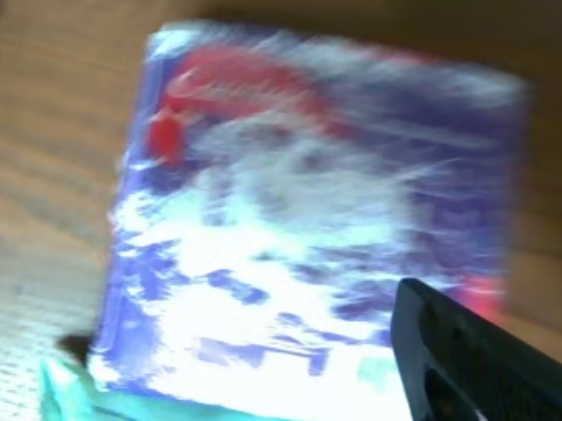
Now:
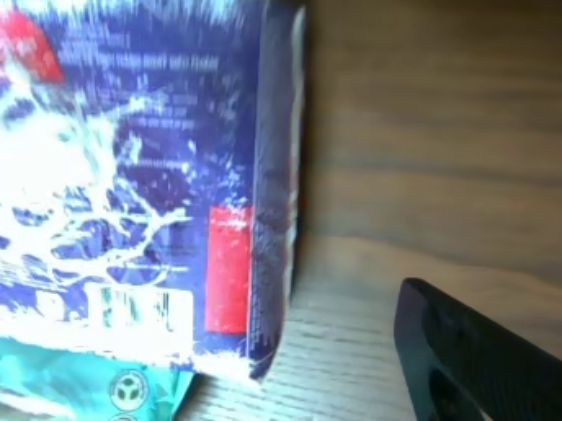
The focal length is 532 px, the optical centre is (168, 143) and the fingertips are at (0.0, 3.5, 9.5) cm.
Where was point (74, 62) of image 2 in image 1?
[351, 122]
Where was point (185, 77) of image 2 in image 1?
[459, 153]
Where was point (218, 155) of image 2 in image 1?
[481, 229]
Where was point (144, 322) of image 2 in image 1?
[386, 390]
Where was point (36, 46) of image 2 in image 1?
[311, 100]
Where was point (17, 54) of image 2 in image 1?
[288, 104]
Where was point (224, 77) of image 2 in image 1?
[487, 158]
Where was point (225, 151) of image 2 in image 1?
[487, 226]
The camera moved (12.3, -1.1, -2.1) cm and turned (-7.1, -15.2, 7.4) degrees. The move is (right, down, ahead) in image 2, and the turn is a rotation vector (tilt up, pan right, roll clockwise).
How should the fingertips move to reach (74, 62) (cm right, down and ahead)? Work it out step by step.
In image 1: (351, 122)
Lens distortion: small
With the camera's turn undone = (351, 122) rotated by (7.1, 15.2, -7.4) degrees = (524, 10)
Parallax in x = 524 - 74 = 450 px
Pixels from centre = 524 - 168 = 356 px
Depth = (focal length * move right - pixels from centre * move ahead) / parallax = (532 * 12.3 - 356 * (-2.1)) / 450 = (6543.6 - (-747.6)) / 450 = 7291.2 / 450 = 16.2 cm
Right of the camera = (x - centre x) * depth / focal length = (74 - 168) * 16.2 / 532 = -2.9 cm
Down from the camera = (y - centre y) * depth / focal length = (62 - 143) * 16.2 / 532 = -2.5 cm
From the fingertips = (right, down, depth) - fingertips = (-2.9, -2.5, 16.2) - (0.0, 3.5, 9.5) = (-2.9, -6.0, 6.7) cm
Would the fingertips close on that exact spot? no
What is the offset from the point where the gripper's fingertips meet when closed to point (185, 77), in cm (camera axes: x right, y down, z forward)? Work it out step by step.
In image 1: (459, 153)
Lens distortion: small
With the camera's turn undone = (459, 153) rotated by (7.1, 15.2, -7.4) degrees = (678, 25)
Parallax in x = 678 - 185 = 493 px
Pixels from centre = 678 - 168 = 510 px
Depth = (focal length * move right - pixels from centre * move ahead) / parallax = (532 * 12.3 - 510 * (-2.1)) / 493 = (6543.6 - (-1071)) / 493 = 7614.6 / 493 = 15.4 cm
Right of the camera = (x - centre x) * depth / focal length = (185 - 168) * 15.4 / 532 = 0.5 cm
Down from the camera = (y - centre y) * depth / focal length = (77 - 143) * 15.4 / 532 = -1.9 cm
From the fingertips = (right, down, depth) - fingertips = (0.5, -1.9, 15.4) - (0.0, 3.5, 9.5) = (0.5, -5.4, 5.9) cm
Would the fingertips close on that exact spot? no
